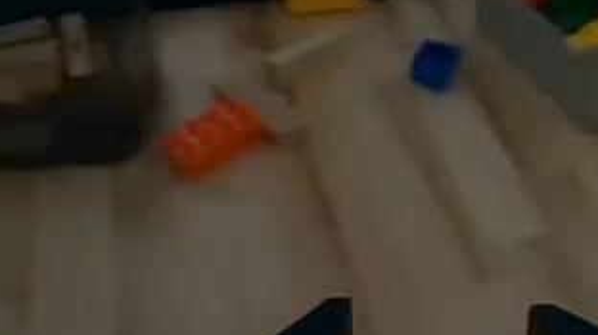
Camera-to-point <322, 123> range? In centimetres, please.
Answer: About 47.5 cm.
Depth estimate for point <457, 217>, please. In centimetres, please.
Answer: About 40.8 cm.
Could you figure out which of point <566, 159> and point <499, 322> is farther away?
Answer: Point <566, 159>.
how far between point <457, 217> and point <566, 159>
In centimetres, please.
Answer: About 10.5 cm.
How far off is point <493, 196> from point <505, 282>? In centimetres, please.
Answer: About 7.1 cm.
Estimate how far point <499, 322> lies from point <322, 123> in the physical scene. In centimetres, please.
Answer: About 20.1 cm.
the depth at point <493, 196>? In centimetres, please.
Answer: About 41.9 cm.
